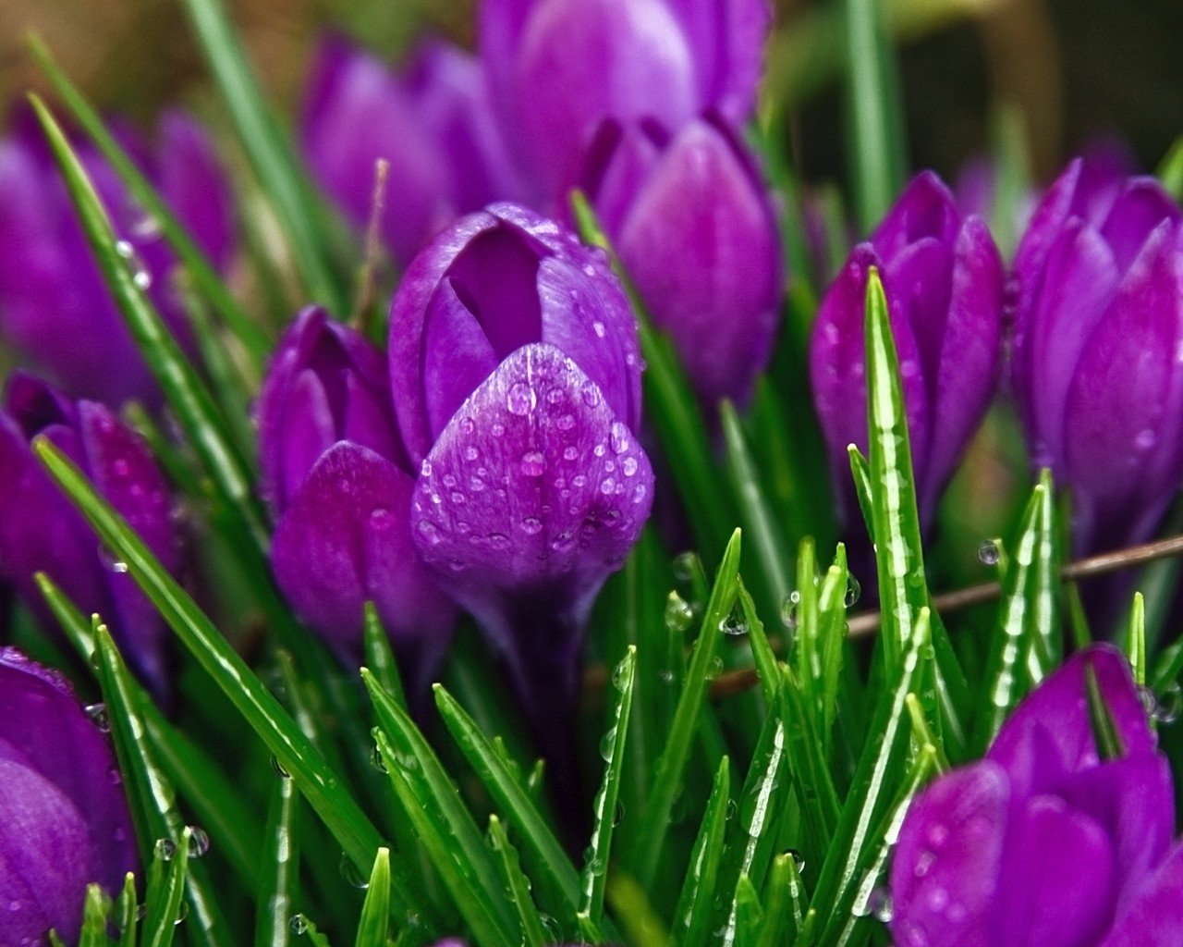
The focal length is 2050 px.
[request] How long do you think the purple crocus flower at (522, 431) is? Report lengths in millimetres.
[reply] 46
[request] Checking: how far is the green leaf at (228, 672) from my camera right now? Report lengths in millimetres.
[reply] 189
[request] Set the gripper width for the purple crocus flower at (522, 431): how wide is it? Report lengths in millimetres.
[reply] 20
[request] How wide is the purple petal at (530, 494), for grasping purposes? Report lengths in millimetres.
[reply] 20
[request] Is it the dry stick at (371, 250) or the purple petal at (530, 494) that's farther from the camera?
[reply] dry stick
